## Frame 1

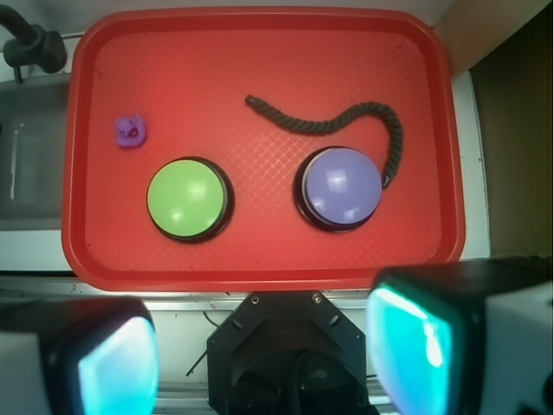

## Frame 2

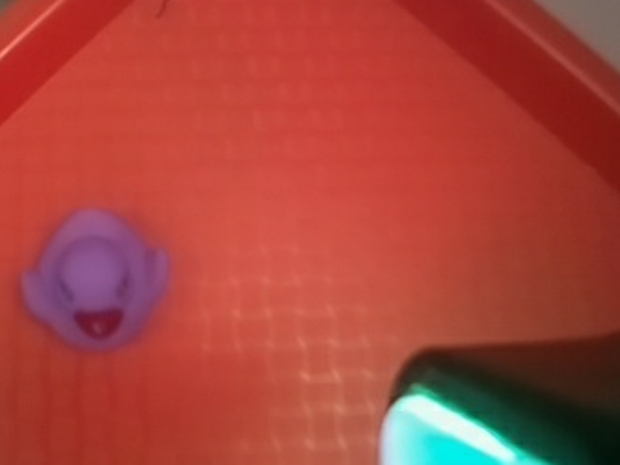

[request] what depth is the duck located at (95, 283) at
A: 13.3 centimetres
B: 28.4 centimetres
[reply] A
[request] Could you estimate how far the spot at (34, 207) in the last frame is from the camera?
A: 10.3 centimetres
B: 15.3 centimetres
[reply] B
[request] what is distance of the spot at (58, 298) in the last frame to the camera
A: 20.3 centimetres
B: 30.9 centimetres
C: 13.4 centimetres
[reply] C
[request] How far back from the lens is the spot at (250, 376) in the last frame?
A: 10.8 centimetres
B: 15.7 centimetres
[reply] B
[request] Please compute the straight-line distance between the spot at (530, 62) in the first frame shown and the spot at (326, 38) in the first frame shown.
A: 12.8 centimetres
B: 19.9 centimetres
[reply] B
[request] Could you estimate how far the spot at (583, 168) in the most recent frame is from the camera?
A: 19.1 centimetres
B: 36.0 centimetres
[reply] A
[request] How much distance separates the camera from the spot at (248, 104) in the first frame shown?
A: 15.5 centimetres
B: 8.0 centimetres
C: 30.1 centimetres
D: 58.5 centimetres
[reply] C
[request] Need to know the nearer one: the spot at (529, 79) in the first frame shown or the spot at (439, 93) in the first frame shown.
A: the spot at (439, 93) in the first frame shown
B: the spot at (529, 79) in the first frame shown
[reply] B
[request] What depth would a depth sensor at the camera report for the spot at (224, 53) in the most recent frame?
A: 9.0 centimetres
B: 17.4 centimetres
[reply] B
